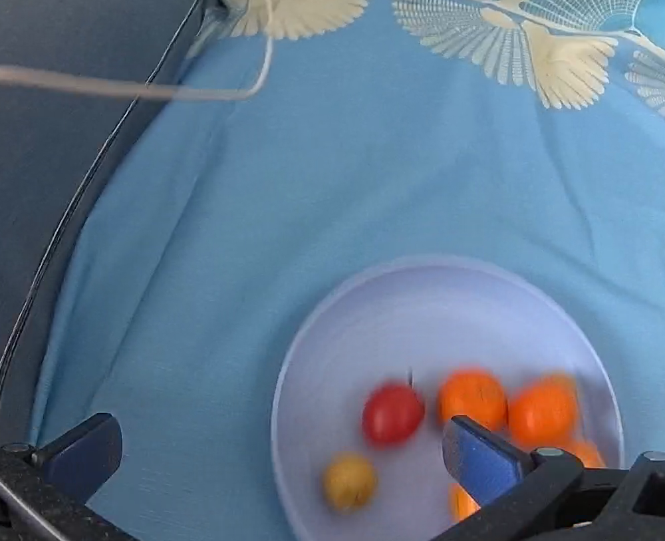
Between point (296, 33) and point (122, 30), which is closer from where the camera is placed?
point (122, 30)

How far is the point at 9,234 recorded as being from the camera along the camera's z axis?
0.642 ft

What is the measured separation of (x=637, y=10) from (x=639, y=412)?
477 mm

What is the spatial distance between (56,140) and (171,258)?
9.9 cm

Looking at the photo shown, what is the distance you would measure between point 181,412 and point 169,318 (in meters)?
0.055

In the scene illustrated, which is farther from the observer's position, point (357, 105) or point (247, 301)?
point (357, 105)

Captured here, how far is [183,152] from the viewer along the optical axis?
1.060 feet

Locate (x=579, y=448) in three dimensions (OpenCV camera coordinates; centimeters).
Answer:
(12.9, 8.8, 22.1)

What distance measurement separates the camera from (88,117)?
254 millimetres

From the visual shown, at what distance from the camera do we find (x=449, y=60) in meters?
0.430

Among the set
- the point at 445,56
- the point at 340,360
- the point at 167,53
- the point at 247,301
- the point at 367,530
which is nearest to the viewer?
the point at 367,530

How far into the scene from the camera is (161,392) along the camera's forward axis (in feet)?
0.785

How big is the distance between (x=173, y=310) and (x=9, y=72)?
0.155 m

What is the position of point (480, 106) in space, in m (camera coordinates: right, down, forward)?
(0.128, -0.140, 0.397)

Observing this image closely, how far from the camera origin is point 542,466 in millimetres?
88

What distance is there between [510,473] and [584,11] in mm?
575

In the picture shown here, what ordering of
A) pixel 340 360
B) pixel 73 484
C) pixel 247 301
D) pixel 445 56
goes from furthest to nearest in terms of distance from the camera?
pixel 445 56 → pixel 247 301 → pixel 340 360 → pixel 73 484

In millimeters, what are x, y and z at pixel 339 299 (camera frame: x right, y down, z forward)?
(4, 15, 255)

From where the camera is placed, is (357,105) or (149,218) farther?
(357,105)

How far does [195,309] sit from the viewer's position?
26.8 cm

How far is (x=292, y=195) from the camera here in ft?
1.051

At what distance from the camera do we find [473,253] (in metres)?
0.315

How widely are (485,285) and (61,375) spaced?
0.798ft
